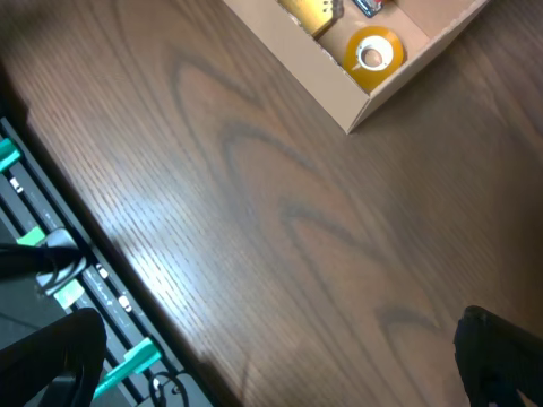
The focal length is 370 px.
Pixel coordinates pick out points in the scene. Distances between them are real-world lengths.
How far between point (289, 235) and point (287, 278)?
0.136ft

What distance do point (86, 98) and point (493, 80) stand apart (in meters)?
0.41

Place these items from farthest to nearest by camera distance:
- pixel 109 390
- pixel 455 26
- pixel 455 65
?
pixel 455 65 > pixel 109 390 > pixel 455 26

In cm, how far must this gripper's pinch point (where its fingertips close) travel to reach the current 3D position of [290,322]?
27.0

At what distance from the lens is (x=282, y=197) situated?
1.189ft

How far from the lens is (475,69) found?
366 millimetres

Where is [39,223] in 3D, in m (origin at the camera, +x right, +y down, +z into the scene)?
(-0.220, 0.019, 0.348)

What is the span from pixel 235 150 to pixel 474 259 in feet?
0.84

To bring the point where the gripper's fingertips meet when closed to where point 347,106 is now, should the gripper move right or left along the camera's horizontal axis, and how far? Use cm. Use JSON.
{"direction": "right", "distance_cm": 6.2}

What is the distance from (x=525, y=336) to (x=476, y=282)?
316mm

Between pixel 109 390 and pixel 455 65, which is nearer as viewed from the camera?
pixel 109 390

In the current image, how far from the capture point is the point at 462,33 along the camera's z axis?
36.9cm

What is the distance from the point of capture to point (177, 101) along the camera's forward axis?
37.3 cm

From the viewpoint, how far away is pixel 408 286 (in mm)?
352

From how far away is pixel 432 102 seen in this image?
36.5 centimetres

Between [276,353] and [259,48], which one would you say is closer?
[276,353]

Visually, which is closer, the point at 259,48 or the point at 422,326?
the point at 422,326

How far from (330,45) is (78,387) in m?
0.36

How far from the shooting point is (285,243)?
0.36m

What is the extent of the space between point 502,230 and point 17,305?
1.577 ft

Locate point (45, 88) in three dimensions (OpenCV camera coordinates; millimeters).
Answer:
(-233, -119, 379)

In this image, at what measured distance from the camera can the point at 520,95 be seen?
1.189 feet

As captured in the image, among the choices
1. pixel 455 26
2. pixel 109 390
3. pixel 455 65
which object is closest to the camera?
pixel 455 26

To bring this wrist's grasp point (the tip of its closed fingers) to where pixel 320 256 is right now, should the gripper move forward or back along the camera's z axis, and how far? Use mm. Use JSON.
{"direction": "forward", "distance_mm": 262}

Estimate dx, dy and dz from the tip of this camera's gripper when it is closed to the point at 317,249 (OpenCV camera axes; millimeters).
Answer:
(44, 10, 262)

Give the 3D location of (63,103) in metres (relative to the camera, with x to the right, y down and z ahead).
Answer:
(-0.213, -0.103, 0.377)

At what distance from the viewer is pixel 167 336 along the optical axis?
35.0 cm
